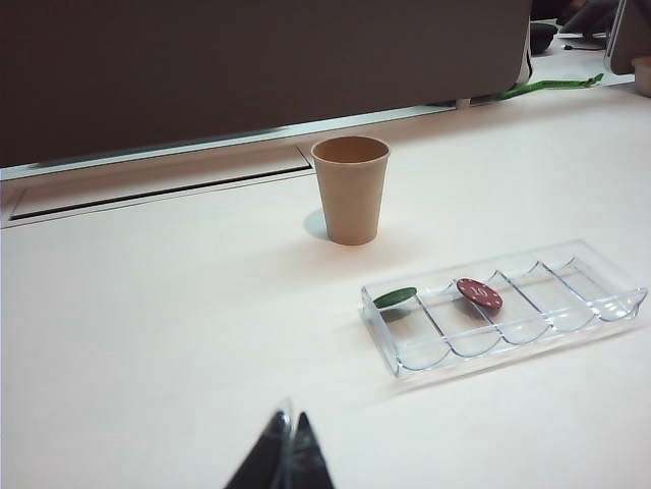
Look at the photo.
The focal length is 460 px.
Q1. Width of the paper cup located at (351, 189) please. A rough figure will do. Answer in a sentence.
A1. The true width of the paper cup located at (351, 189) is 0.06 m.

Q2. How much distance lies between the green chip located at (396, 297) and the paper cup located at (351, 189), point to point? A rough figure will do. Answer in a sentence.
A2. The green chip located at (396, 297) and the paper cup located at (351, 189) sit about 0.11 m from each other.

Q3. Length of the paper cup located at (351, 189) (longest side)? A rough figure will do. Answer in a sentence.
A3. In the real world, the longest dimension of the paper cup located at (351, 189) is about 0.11 m.

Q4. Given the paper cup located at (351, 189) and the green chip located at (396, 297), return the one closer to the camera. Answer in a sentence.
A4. The paper cup located at (351, 189) and the green chip located at (396, 297) differ in depth, and the closer of them is the green chip.

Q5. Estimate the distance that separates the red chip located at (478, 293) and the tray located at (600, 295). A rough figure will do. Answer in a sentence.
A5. distance from the red chip located at (478, 293) to the tray located at (600, 295) is roughly 0.10 m

